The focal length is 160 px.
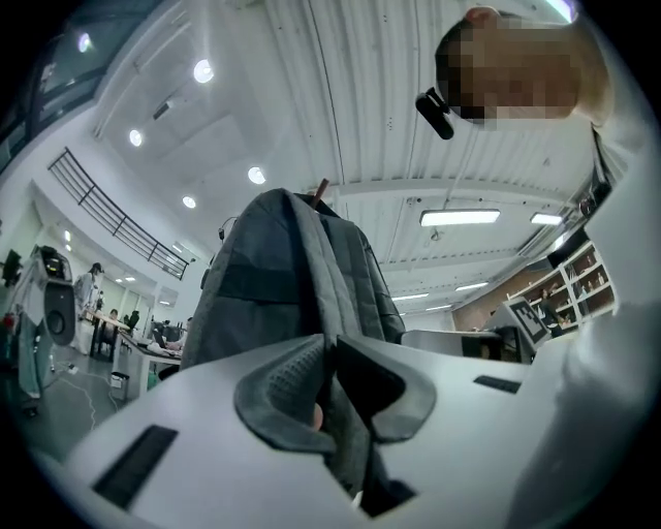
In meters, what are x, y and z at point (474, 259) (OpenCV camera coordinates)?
(3.037, -0.073, 2.586)

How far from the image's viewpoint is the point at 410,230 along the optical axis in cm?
216.3

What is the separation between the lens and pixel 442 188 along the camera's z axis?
4.353 feet

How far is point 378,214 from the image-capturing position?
6.285 ft

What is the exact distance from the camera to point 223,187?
5.206ft

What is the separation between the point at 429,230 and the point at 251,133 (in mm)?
2524

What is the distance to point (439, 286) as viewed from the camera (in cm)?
384.0

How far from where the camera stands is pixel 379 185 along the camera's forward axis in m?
1.462

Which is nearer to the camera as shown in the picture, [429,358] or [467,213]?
[429,358]

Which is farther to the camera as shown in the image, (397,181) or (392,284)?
(392,284)

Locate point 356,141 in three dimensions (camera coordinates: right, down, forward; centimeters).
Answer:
(23.4, -106.8, 114.6)

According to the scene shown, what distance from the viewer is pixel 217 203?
1.779 m

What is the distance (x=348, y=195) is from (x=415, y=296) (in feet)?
11.572

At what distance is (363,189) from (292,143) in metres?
0.797

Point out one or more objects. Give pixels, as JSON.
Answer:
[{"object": "coat rack", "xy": [321, 189]}]

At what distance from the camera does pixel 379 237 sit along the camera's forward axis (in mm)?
2324

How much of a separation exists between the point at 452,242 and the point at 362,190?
2.049m

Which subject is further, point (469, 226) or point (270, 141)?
point (469, 226)
